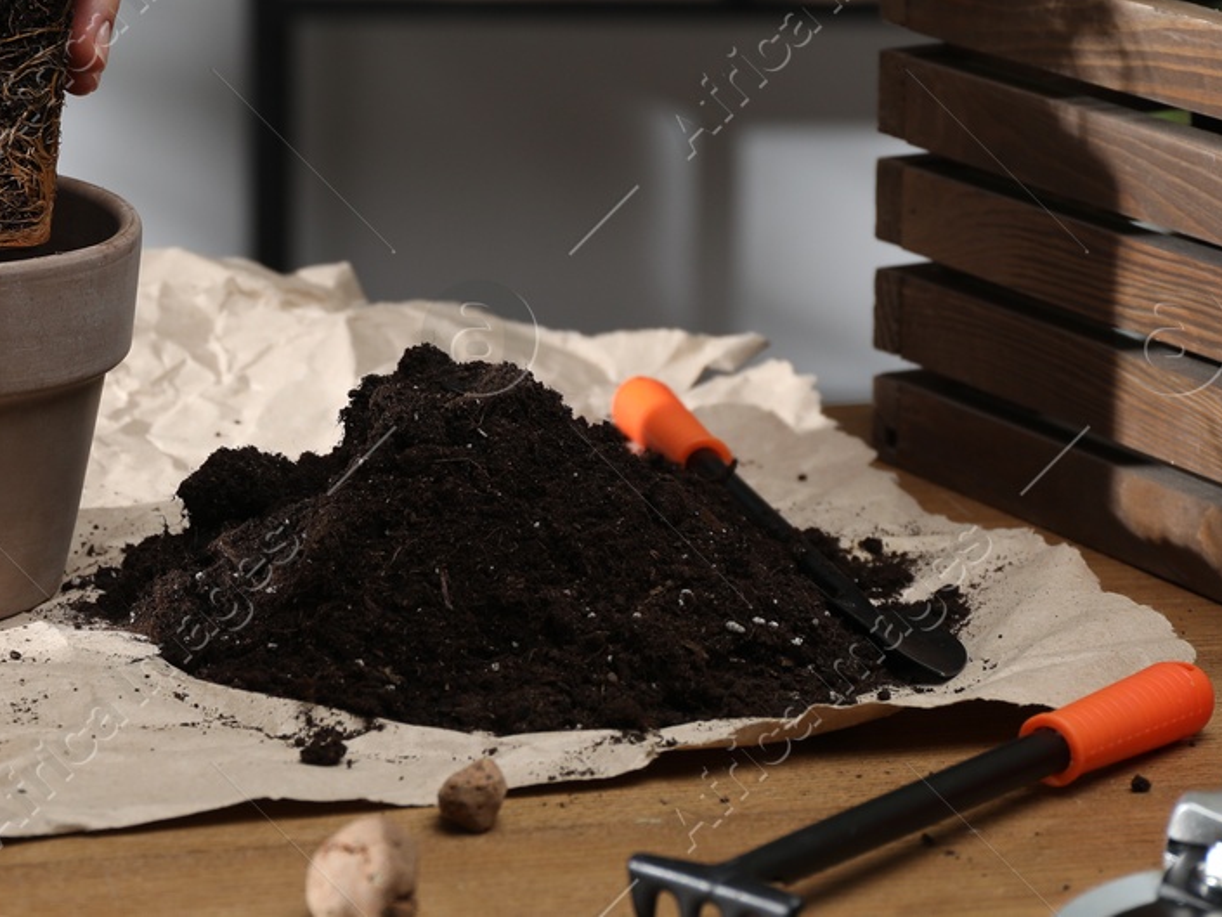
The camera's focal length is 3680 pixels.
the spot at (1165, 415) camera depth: 106.8 cm.
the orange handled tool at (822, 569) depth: 103.6 cm.
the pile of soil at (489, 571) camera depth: 100.4 cm.
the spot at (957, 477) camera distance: 114.3 cm.
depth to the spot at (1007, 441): 112.0 cm.
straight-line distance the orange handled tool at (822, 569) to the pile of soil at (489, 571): 10.2 cm.
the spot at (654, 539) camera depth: 102.3 cm.
